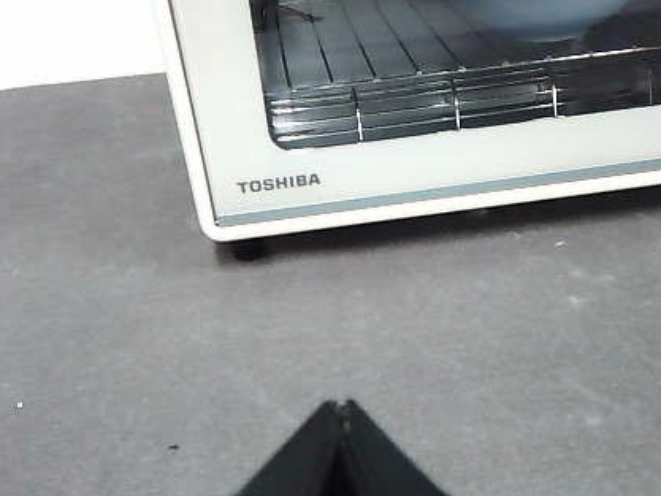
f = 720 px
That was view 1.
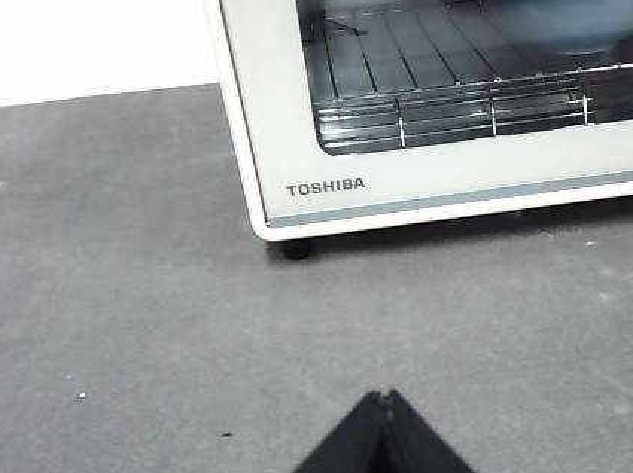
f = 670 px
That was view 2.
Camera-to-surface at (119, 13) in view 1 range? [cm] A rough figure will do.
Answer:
70
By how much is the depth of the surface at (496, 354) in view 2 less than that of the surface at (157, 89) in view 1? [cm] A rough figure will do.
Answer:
37
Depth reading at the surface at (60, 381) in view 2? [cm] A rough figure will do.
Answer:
33
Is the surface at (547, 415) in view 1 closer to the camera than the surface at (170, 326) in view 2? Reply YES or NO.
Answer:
YES.
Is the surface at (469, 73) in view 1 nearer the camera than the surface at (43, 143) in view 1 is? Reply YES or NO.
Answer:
YES.
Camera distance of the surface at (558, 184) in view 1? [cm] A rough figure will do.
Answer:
38
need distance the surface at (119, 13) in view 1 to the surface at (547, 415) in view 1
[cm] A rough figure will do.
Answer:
58
